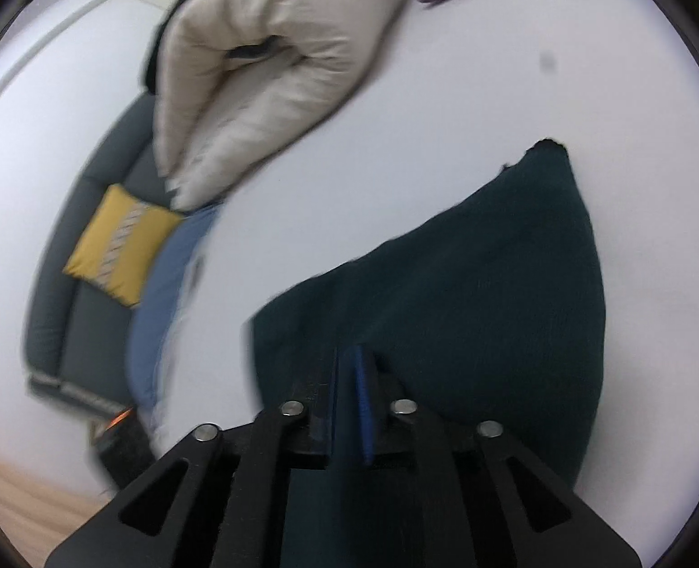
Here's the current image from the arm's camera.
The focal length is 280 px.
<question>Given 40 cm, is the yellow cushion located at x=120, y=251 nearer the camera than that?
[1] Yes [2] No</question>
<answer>2</answer>
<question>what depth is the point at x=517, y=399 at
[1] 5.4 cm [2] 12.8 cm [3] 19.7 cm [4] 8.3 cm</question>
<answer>4</answer>
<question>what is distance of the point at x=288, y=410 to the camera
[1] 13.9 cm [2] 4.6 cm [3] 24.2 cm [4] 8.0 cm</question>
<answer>4</answer>
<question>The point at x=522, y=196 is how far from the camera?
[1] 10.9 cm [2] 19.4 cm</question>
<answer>1</answer>
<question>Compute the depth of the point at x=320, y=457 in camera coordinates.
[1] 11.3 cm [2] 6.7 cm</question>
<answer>2</answer>
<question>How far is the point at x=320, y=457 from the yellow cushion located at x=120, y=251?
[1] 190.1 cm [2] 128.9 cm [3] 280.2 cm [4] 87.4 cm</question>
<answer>2</answer>
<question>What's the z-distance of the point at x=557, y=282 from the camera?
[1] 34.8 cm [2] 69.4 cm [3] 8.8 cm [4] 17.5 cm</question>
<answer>3</answer>
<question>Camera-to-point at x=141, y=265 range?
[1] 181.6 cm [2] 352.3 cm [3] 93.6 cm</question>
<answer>3</answer>
